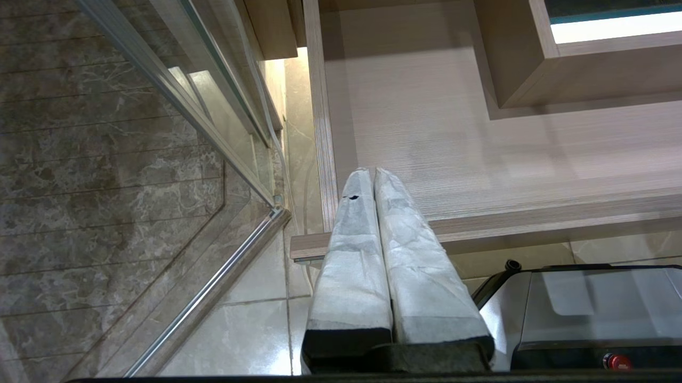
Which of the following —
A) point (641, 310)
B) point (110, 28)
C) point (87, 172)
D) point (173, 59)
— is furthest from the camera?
point (87, 172)

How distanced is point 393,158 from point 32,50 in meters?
0.834

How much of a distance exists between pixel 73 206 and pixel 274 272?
405mm

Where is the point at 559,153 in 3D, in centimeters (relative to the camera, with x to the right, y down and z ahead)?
(30.1, -6.2, 46.8)

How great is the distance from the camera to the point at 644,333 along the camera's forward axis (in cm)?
42.1

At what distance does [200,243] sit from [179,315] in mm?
129

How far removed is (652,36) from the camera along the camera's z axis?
0.386 meters

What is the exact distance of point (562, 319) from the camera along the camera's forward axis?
426 mm

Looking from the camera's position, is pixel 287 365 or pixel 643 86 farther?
pixel 287 365

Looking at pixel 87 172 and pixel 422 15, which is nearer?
pixel 422 15

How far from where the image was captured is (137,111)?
2.380ft

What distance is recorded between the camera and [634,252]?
0.671 meters

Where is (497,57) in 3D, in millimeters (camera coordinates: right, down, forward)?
(217, -192, 466)

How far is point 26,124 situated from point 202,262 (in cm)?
48.1

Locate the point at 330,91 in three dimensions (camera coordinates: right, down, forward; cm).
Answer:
(-1.1, -15.3, 49.3)

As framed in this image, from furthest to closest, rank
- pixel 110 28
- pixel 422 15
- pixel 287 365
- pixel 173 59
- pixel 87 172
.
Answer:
1. pixel 87 172
2. pixel 287 365
3. pixel 422 15
4. pixel 173 59
5. pixel 110 28

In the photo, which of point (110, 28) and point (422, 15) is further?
point (422, 15)

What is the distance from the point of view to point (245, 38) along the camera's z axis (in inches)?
18.35

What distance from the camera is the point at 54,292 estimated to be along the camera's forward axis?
2.057 feet

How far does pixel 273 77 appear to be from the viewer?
2.028 ft

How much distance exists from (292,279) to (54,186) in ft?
1.635

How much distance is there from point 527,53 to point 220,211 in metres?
0.554

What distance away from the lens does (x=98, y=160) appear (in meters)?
0.695
